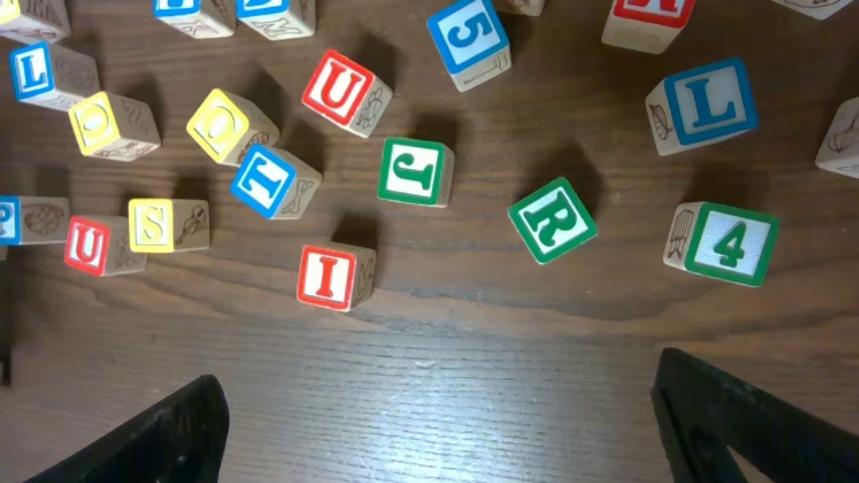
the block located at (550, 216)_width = 3.0 cm
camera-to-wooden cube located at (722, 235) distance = 17.8 cm
